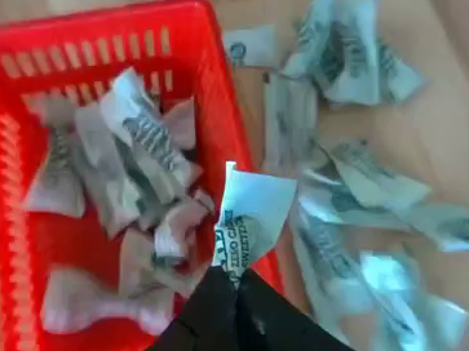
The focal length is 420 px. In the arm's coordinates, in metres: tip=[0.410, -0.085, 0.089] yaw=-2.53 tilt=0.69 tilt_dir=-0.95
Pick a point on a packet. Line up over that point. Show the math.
Packet: at (79, 301)
Spot straight below the gripper: (222, 324)
Offset right in the image ≈ -0.065 m
Offset up in the image ≈ 0.010 m
Image right, in the arm's axes = (cos(yaw), sin(yaw)) = (cos(-2.53), sin(-2.53)) = (-0.819, -0.574)
Image up, in the arm's axes = (-sin(yaw), cos(yaw)) = (0.574, -0.819)
Move = offset right × image right + offset up × image up = -0.065 × (-0.819, -0.574) + 0.010 × (0.574, -0.819) = (0.059, 0.029) m
Goal = tip + move = (0.410, -0.085) + (0.059, 0.029) = (0.469, -0.056) m
Distance to move = √(0.059² + 0.029²) = 0.066 m
Already lined up (within 0.02 m)? 0.066 ≥ 0.02, so no
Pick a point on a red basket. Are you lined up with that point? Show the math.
Red basket: at (61, 54)
Spot straight below the gripper: (222, 324)
Offset right in the image ≈ -0.072 m
Offset up in the image ≈ 0.114 m
Image right, in the arm's axes = (cos(yaw), sin(yaw)) = (cos(-2.53), sin(-2.53)) = (-0.819, -0.574)
Image up, in the arm's axes = (-sin(yaw), cos(yaw)) = (0.574, -0.819)
Move = offset right × image right + offset up × image up = -0.072 × (-0.819, -0.574) + 0.114 × (0.574, -0.819) = (0.124, -0.052) m
Goal = tip + move = (0.410, -0.085) + (0.124, -0.052) = (0.534, -0.137) m
Distance to move = √(0.124² + (-0.052)²) = 0.134 m
Lined up (within 0.02 m)? 0.134 ≥ 0.02, so no
